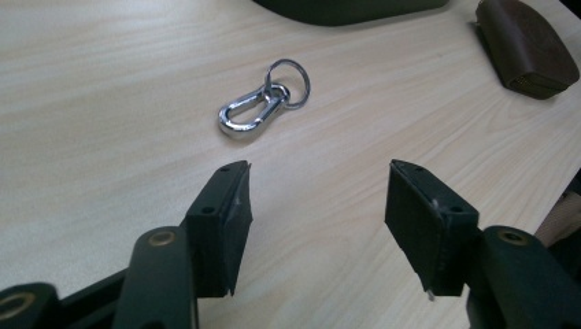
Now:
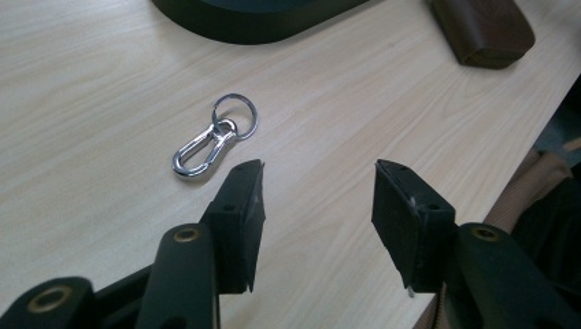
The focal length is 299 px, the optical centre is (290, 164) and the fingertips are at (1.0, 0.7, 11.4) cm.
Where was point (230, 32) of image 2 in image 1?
[287, 5]
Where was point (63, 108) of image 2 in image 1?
[109, 39]
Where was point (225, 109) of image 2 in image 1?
[277, 76]
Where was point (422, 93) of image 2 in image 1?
[468, 105]
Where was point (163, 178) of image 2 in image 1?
[205, 130]
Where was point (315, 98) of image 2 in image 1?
[367, 86]
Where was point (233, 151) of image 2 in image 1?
[281, 118]
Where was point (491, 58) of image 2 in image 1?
[537, 84]
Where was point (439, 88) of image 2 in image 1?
[484, 104]
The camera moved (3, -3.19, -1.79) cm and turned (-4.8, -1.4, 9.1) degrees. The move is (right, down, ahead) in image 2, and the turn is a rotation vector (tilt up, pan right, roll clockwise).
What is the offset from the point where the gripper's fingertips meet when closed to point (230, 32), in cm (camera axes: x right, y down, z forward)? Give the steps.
Same point in image 1: (287, 5)
Lens distortion: small
With the camera's turn undone = (287, 5) rotated by (4.8, 1.4, -9.1) degrees = (266, -26)
Disparity in y = -26 - 32 = -58 px
Pixels from centre = -26 - 164 = -190 px
Depth = (focal length · move down - pixels from centre · move ahead) / disparity = (299 · (-3.19) - (-190) · (-1.79)) / (-58) = (-953.81 - 340.1) / (-58) = -1293.91 / (-58) = 22.3 cm
Right of the camera = (x - centre x) · depth / focal length = (230 - 290) · 22.3 / 299 = -4.5 cm
Down from the camera = (y - centre y) · depth / focal length = (32 - 164) · 22.3 / 299 = -9.8 cm
Offset = (right, down, depth) - fingertips = (-4.5, -9.8, 22.3) - (1.0, 0.7, 11.4) = (-5.5, -10.5, 10.9) cm
Between the fingers? no
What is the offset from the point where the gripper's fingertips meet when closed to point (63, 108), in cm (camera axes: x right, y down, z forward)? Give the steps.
Same point in image 1: (109, 39)
Lens distortion: small
With the camera's turn undone = (109, 39) rotated by (4.8, 1.4, -9.1) degrees = (93, 42)
Disparity in y = 42 - 108 = -66 px
Pixels from centre = 42 - 164 = -122 px
Depth = (focal length · move down - pixels from centre · move ahead) / disparity = (299 · (-3.19) - (-122) · (-1.79)) / (-66) = (-953.81 - 218.38) / (-66) = -1172.19 / (-66) = 17.8 cm
Right of the camera ≈ -13.7 cm
Down from the camera ≈ -3.4 cm
Offset = (right, down, depth) - fingertips = (-13.7, -3.4, 17.8) - (1.0, 0.7, 11.4) = (-14.7, -4.1, 6.4) cm
Between the fingers? no
